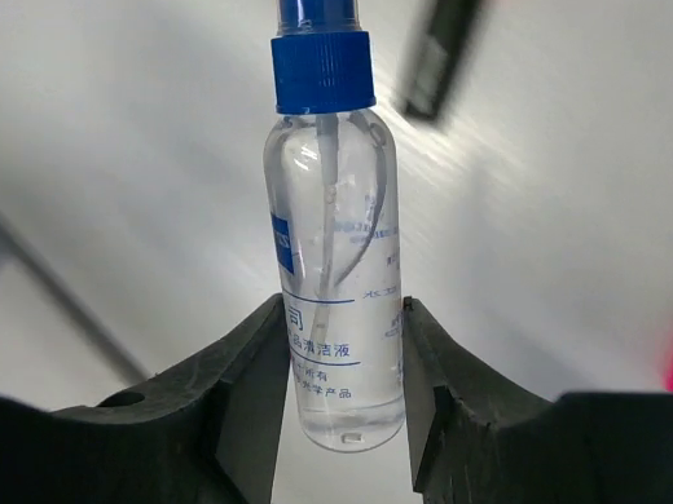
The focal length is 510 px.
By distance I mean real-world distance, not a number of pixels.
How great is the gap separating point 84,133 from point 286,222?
287mm

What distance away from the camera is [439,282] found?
26.6 centimetres

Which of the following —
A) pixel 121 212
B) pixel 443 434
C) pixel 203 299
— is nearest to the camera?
pixel 443 434

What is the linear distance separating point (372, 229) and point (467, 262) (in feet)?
0.49

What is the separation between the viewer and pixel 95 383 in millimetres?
348

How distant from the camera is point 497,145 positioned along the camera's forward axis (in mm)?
253

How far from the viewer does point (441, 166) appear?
0.26 metres

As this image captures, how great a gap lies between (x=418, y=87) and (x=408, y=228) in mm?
73

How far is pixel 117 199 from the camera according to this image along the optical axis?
13.53 inches

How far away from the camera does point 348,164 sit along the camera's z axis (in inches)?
4.66

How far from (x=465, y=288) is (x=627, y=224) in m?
0.08

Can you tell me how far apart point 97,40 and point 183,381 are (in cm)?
33.7

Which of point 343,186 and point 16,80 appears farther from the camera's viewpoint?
point 16,80

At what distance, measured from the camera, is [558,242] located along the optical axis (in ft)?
0.80

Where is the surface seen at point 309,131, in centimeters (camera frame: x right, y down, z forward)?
(-0.6, -2.8, 11.7)

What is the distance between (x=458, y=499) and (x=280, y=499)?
0.905ft

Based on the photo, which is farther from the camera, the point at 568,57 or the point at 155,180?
the point at 155,180

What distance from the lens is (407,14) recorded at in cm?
26.9

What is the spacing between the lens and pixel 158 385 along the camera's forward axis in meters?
0.08

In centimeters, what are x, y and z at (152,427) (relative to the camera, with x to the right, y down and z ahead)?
(-1.9, 1.8, 5.5)

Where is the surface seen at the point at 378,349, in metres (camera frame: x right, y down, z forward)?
(0.011, 0.026, 0.135)

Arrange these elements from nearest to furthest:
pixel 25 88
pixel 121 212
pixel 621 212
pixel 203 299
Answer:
pixel 621 212
pixel 203 299
pixel 121 212
pixel 25 88
